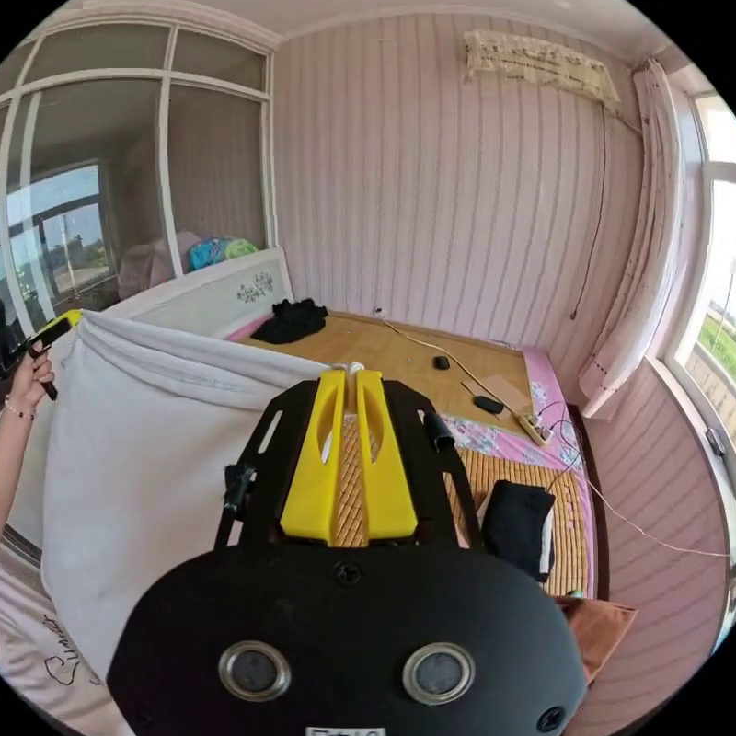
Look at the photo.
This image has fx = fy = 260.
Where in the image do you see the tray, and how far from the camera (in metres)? Tray not found
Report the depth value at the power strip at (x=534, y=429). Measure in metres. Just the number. 0.846
